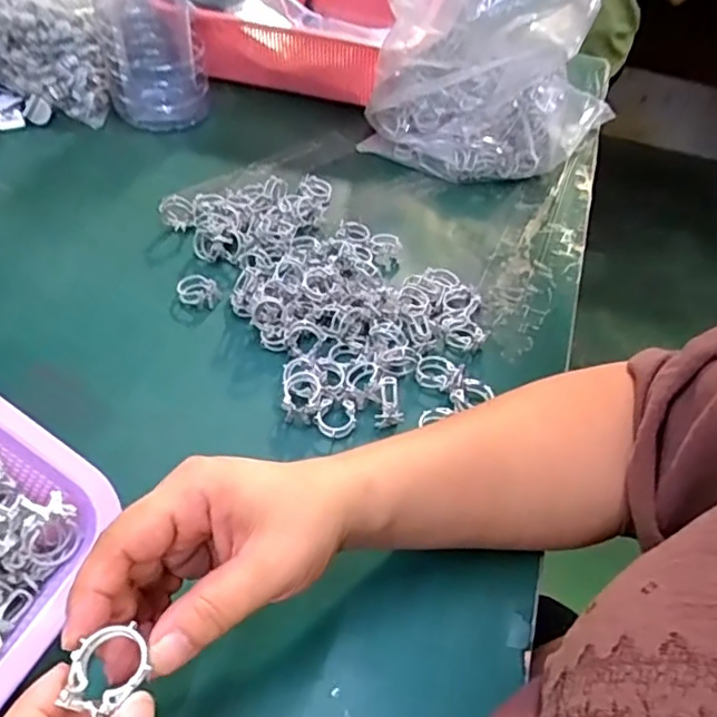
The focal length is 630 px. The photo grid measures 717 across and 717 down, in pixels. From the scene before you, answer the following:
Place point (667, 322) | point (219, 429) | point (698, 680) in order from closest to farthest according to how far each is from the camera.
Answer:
point (698, 680)
point (219, 429)
point (667, 322)

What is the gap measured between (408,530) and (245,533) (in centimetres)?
8.6

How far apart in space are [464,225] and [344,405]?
0.819ft

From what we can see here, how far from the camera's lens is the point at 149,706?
0.675ft

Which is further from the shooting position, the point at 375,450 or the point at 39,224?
the point at 39,224

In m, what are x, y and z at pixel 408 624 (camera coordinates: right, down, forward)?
(0.025, 0.137, 0.314)

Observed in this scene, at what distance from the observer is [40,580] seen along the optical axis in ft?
0.92

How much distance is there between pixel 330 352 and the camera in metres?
0.45

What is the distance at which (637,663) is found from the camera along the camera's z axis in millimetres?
205

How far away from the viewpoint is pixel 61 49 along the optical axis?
2.043ft

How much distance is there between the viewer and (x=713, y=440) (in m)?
0.28

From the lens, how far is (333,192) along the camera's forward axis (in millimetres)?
592

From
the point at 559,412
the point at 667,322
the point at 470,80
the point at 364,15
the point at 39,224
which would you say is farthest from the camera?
the point at 667,322

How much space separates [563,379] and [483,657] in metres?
0.16

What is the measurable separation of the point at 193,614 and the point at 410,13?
0.55 metres

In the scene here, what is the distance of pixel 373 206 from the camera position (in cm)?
60.1

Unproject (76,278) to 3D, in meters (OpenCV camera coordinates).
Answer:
(-0.223, -0.062, 0.496)

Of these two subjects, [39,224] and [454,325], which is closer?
[454,325]

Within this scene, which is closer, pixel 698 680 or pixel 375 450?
pixel 698 680

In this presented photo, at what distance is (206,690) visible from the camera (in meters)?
0.28

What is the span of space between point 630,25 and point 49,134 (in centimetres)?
119.7

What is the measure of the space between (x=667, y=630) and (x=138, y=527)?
0.19 metres

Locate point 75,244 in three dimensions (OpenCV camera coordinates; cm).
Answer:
(-23.7, -9.4, 52.8)
